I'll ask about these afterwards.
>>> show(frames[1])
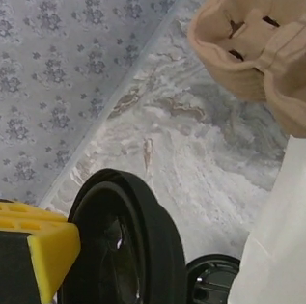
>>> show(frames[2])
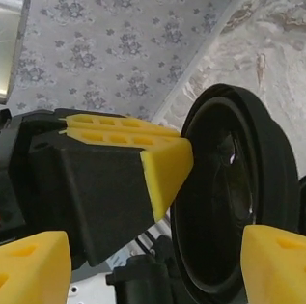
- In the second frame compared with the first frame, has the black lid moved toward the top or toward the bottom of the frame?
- toward the top
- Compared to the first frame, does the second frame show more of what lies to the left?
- yes
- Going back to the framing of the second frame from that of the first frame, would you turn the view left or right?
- left
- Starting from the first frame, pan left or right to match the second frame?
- left
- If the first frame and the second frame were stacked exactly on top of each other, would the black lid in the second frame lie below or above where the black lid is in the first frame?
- above
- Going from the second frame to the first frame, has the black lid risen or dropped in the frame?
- dropped
